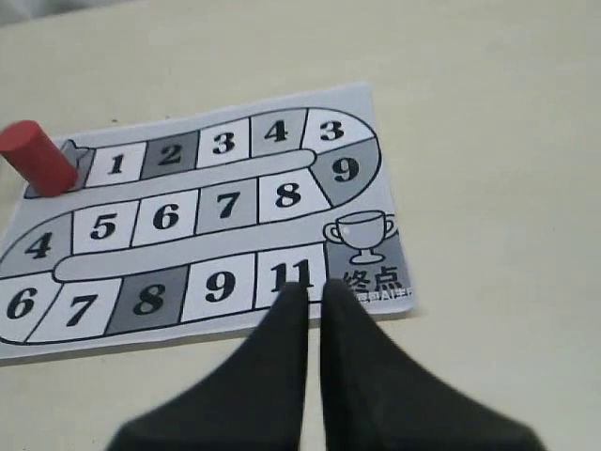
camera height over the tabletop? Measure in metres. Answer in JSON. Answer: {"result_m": 0.248}
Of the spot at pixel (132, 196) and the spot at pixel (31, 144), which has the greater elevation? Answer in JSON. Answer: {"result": "spot at pixel (31, 144)"}
